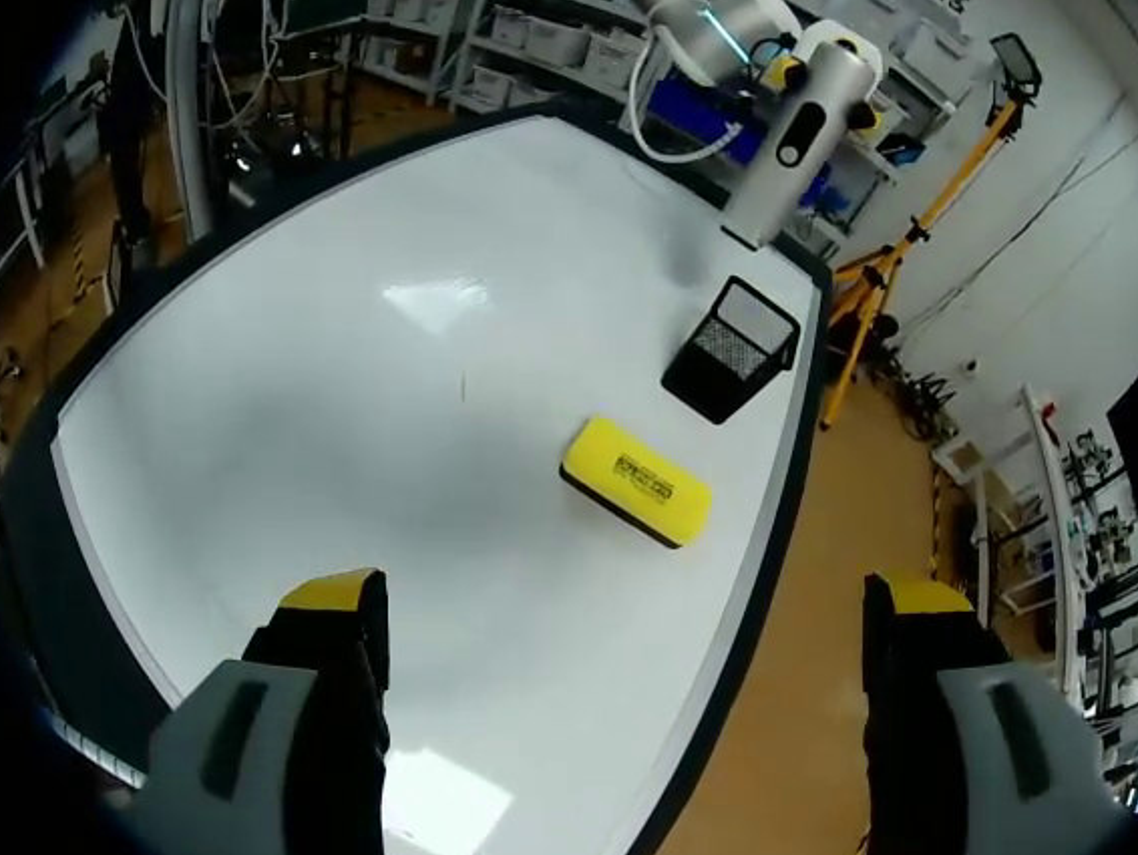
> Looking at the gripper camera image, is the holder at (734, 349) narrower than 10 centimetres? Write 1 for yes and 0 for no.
1
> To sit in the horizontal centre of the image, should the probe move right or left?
Left.
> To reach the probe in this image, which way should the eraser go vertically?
Up.
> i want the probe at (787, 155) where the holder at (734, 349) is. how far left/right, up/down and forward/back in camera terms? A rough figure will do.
3 centimetres left, 14 centimetres down, 6 centimetres forward.
